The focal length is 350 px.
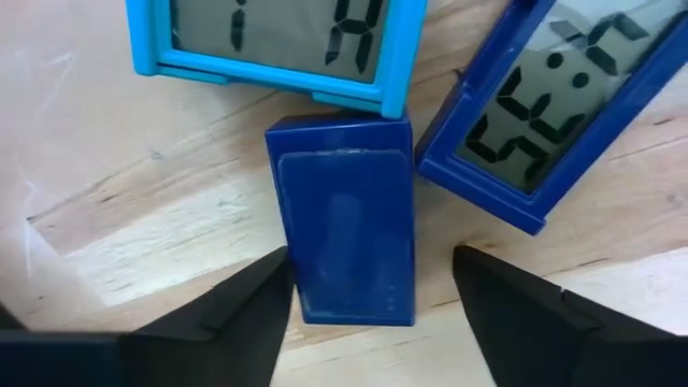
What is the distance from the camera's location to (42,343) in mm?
35

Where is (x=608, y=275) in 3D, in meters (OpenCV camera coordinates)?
(0.077, 0.023, 0.101)

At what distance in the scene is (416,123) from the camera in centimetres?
8.9

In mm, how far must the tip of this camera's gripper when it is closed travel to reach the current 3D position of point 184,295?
73

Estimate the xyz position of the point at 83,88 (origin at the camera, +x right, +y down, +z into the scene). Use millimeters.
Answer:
(-73, -30, 96)

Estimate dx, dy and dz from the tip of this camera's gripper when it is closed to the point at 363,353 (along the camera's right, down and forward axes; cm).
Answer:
(-0.4, 3.8, 1.8)

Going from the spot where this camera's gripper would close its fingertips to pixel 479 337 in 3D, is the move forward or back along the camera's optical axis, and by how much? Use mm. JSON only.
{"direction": "back", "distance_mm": 17}

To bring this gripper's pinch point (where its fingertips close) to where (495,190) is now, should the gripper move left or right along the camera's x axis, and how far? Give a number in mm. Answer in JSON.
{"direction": "right", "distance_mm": 23}

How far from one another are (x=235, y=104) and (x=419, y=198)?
0.06m

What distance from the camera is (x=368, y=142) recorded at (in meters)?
0.08

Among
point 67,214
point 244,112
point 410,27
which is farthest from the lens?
point 67,214

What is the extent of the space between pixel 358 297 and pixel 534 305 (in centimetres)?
4.4

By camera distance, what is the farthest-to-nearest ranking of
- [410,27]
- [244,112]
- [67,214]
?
1. [67,214]
2. [244,112]
3. [410,27]

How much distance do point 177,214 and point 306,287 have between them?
49 millimetres

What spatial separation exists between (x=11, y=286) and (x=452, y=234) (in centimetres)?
16.9

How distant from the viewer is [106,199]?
0.11 meters

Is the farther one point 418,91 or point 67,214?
point 67,214

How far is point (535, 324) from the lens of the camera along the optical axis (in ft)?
0.23

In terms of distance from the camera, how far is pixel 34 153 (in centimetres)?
10.7

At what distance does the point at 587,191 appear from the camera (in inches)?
3.58

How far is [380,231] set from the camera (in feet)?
0.28

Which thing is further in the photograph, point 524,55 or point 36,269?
point 36,269

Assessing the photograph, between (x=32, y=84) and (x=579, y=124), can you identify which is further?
(x=32, y=84)

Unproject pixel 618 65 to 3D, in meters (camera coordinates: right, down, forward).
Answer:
(0.053, -0.026, 0.068)

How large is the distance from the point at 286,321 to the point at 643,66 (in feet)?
0.32

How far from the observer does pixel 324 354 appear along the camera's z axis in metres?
0.13
